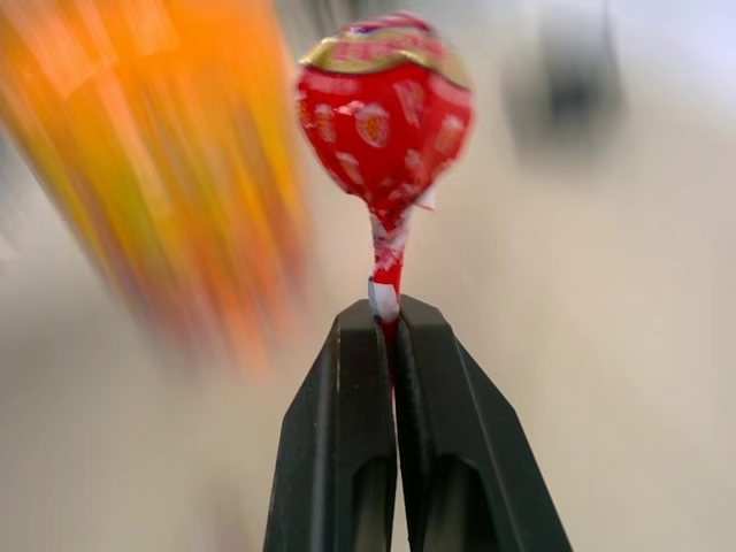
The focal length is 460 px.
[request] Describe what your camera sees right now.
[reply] My dark gripper jaws are holding a wrapped lollipop upright by its stick, with a pale surface and a motion-blurred orange and yellow object in the background.
[request] What distance separates the surface at (372, 106) from the camera?
[reply] 0.073 m.
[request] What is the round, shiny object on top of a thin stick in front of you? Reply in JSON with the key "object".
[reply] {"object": "lollipop"}
[request] Need depth of the red-wrapped lollipop at (385, 128) from the camera.
[reply] 0.074 m.
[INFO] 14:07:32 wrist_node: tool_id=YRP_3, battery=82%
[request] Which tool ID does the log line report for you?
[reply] The log line reports the tool ID YRP_3.
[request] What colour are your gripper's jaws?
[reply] Black or very dark grey
